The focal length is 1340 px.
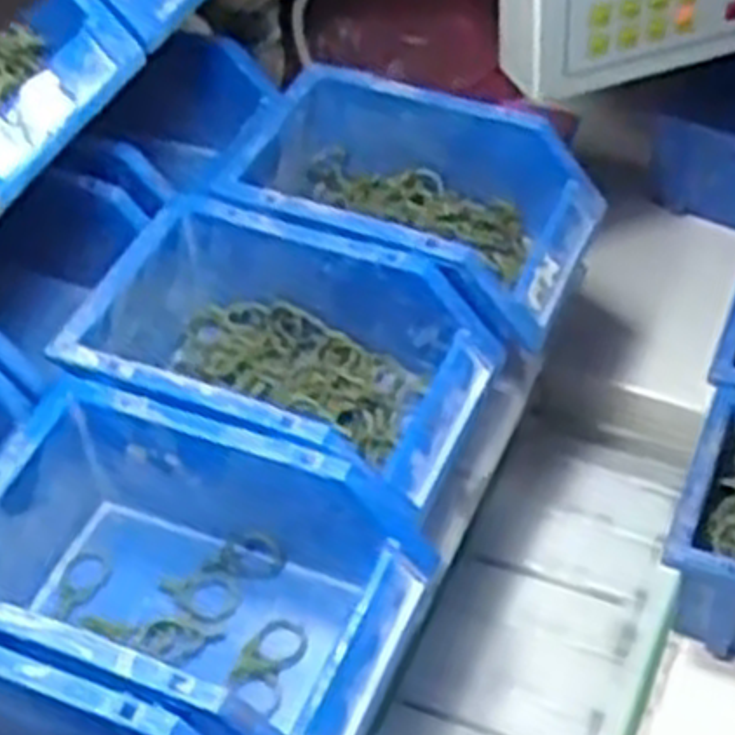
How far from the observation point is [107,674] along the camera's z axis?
499 mm

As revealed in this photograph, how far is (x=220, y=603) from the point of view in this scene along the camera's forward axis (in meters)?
0.60

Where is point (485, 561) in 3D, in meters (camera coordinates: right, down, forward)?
(0.064, 0.106, 0.731)

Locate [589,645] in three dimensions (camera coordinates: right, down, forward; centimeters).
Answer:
(11.5, 14.3, 69.2)

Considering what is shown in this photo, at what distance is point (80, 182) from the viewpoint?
0.71 meters

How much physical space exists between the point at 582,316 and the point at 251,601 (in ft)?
1.13

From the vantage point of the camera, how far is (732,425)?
70.1cm

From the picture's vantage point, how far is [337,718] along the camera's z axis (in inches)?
21.02

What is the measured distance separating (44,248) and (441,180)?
227 mm

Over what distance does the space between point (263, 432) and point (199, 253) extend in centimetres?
15.2

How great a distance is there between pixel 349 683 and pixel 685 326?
508 millimetres

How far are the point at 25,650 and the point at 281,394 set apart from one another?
0.20 meters

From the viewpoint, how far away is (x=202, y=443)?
1.899ft

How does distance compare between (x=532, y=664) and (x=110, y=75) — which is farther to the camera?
(x=532, y=664)

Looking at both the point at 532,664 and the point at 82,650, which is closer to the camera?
the point at 82,650

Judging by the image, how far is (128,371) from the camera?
60.5 cm

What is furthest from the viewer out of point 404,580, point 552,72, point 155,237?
point 552,72

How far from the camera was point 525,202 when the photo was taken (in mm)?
743

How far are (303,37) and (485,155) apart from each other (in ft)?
0.84

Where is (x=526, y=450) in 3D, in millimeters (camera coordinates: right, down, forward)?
(95, 49, 799)

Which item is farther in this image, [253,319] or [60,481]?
[253,319]

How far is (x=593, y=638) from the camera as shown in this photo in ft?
2.28

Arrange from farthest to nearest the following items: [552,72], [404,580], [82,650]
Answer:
[552,72] > [404,580] > [82,650]
